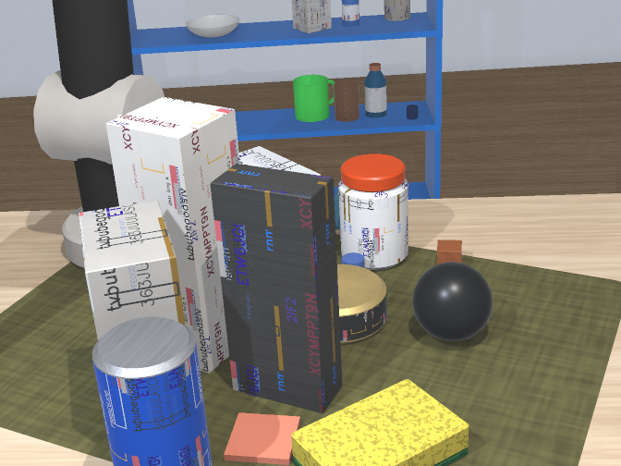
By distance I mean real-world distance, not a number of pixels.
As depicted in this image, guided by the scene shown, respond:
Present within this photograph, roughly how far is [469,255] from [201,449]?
1.311 feet

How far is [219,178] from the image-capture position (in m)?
0.647

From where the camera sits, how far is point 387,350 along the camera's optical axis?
765 millimetres

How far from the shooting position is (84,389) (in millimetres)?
737

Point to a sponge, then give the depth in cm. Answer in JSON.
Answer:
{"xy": [384, 433], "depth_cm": 62.9}

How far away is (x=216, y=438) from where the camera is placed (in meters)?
0.675

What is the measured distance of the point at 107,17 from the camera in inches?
32.69

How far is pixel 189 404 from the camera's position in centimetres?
57.7

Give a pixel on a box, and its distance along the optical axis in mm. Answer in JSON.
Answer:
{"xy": [279, 283], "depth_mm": 656}

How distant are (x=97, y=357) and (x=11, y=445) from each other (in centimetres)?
16.9

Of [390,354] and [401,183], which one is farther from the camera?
[401,183]

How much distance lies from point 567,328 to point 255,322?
280mm

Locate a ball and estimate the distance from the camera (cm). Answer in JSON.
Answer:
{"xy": [452, 301], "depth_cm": 73.3}

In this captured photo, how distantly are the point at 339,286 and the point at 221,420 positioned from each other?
0.553ft

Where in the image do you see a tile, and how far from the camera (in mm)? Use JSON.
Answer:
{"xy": [261, 438], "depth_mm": 665}

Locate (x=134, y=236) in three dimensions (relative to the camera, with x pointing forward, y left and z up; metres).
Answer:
(0.627, 0.122, -0.002)

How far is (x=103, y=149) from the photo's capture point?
0.857 meters

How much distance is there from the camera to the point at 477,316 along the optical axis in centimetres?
73.9

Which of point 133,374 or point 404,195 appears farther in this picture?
point 404,195

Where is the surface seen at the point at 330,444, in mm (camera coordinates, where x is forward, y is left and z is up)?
(622, -14, -145)

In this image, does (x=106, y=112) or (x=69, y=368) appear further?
(x=106, y=112)
